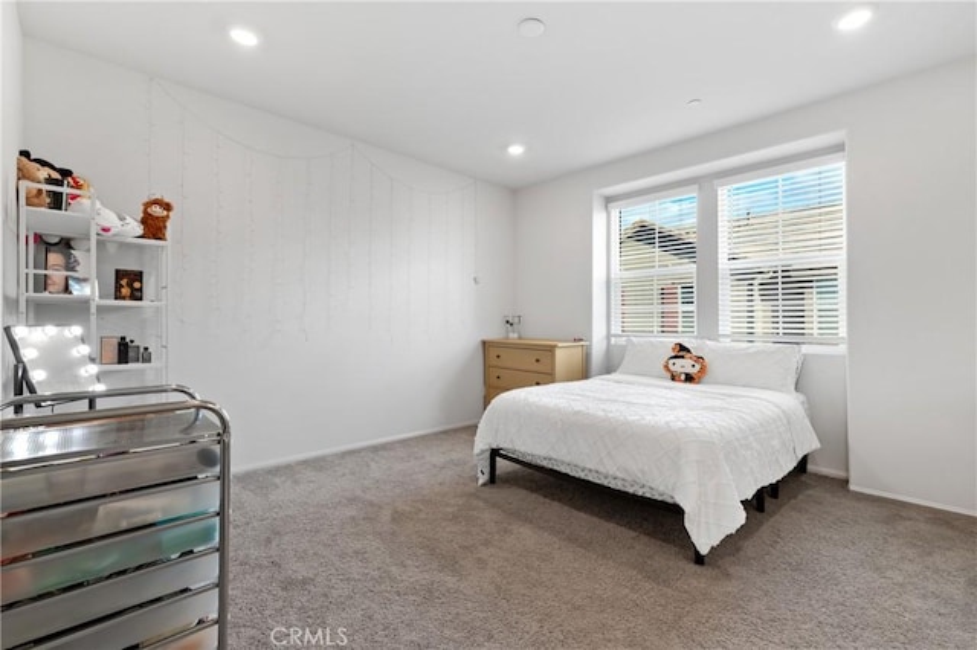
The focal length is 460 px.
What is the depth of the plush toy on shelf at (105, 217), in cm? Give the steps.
Edges: (70, 201), (138, 237)
True size ≈ 40.8 cm
Size in the image = sqrt((138 - 70)^2 + (237 - 201)^2) = 77 px
Depth = focal length * true size / size in the image = 460 * 40.8 / 77 = 243.7 cm
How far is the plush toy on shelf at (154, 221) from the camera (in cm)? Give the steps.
Edges: (157, 196), (157, 240)
True size ≈ 25.4 cm
Size in the image = 240 - 196 = 44 px
Depth = focal length * true size / size in the image = 460 * 25.4 / 44 = 265.5 cm
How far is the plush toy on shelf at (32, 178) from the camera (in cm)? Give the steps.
Edges: (31, 159), (31, 206)
True size ≈ 22.6 cm
Size in the image = 206 - 159 = 47 px
Depth = focal length * true size / size in the image = 460 * 22.6 / 47 = 221.2 cm
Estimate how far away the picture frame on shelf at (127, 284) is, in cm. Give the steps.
Edges: (128, 269), (128, 300)
True size ≈ 18.4 cm
Size in the image = 300 - 269 = 31 px
Depth = focal length * true size / size in the image = 460 * 18.4 / 31 = 273.0 cm
